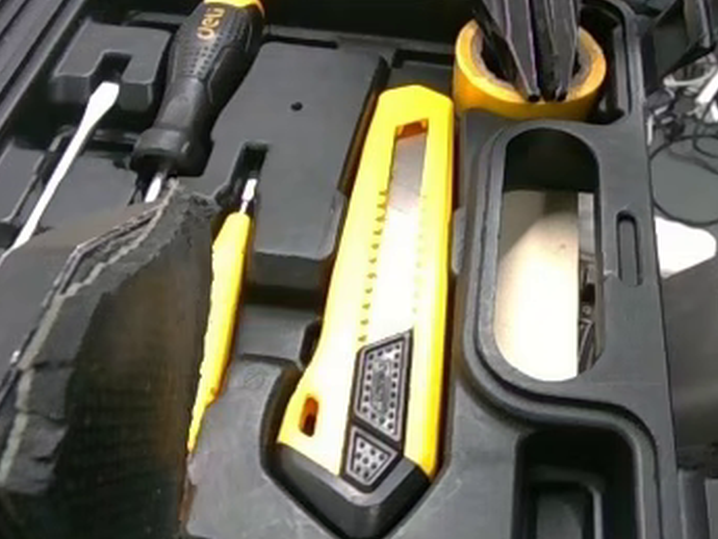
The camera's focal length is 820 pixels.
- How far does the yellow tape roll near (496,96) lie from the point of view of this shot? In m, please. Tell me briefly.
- About 0.241 meters from the camera.
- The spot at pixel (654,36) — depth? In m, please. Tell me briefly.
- About 0.241 meters.
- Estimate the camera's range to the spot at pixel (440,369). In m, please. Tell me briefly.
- Roughly 0.195 meters.
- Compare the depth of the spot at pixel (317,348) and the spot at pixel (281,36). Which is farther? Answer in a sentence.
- My answer is the spot at pixel (281,36).
